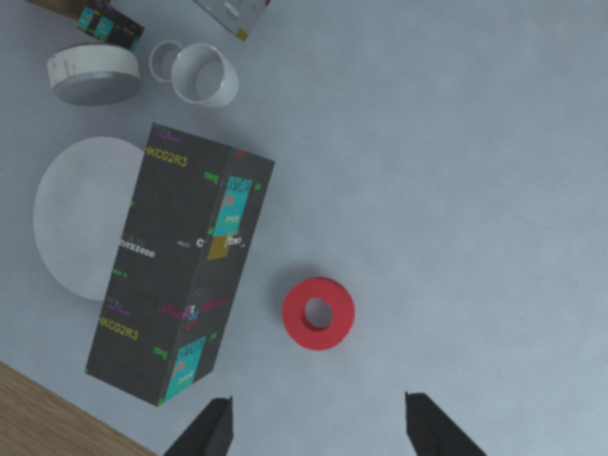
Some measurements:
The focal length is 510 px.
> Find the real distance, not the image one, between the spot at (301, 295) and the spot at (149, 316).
14.0 cm
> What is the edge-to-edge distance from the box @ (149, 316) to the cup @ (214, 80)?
3.0 cm
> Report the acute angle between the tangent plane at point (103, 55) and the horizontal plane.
49°
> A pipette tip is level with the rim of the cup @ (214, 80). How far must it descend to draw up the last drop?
3.8 cm
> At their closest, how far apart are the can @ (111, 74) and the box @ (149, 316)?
8.4 cm
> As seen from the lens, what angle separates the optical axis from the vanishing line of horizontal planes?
74°
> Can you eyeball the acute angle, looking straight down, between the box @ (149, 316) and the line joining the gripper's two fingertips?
70°
